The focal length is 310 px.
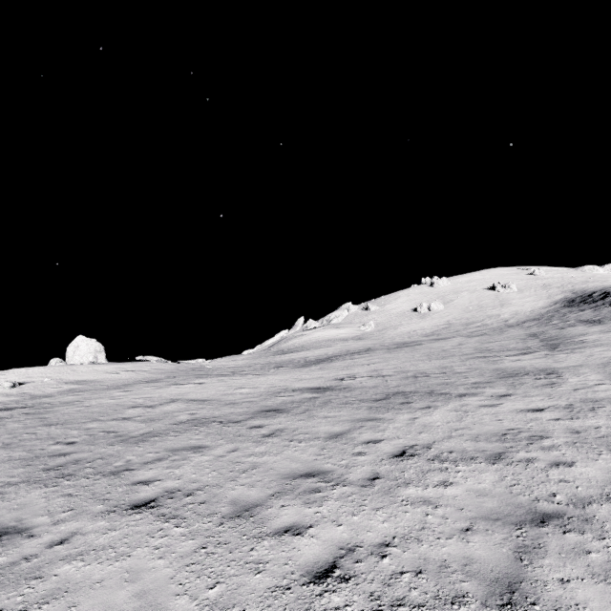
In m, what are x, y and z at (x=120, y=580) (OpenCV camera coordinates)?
(-2.59, 3.86, 4.28)

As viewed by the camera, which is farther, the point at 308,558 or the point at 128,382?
the point at 128,382

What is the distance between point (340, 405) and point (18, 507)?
384 inches

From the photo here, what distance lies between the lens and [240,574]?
4242mm

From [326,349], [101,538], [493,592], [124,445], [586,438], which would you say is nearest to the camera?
[493,592]

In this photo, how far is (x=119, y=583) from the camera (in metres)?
4.23

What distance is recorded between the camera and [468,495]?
5.74 m

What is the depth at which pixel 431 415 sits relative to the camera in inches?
411

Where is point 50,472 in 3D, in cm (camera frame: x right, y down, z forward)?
(-679, 443, 812)

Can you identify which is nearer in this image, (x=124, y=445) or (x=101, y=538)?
(x=101, y=538)

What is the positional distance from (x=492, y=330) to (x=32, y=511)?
5456 cm

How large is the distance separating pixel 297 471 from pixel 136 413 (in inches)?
389

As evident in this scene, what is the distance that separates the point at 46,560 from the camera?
4.79m

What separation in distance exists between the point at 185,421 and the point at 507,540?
35.5 ft

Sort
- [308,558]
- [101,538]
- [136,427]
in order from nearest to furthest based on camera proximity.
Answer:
[308,558] → [101,538] → [136,427]

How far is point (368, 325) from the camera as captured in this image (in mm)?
78375

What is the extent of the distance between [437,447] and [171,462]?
23.2 ft

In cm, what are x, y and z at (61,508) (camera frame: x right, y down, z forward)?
(-504, 419, 631)

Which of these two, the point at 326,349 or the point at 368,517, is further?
the point at 326,349

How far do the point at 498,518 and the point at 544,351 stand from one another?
21.4 meters

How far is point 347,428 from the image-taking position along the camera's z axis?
32.5ft

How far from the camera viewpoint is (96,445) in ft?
32.7

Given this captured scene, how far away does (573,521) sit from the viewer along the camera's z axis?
4766 millimetres
